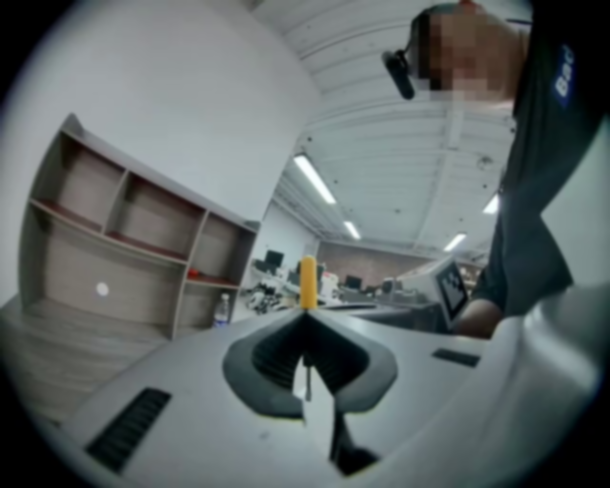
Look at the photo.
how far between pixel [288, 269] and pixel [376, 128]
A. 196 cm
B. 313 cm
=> B
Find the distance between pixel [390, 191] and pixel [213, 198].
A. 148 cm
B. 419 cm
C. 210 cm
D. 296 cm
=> D
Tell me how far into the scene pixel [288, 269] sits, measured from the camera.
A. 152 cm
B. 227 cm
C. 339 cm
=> C
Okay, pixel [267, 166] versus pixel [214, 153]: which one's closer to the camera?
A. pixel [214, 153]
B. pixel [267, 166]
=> A
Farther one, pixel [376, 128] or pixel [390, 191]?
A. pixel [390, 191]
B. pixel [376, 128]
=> A
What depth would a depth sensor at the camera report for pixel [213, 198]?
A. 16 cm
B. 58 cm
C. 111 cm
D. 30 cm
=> B
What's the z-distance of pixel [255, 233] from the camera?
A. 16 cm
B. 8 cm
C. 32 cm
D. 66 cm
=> D
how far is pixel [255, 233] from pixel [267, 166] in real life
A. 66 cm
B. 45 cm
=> B
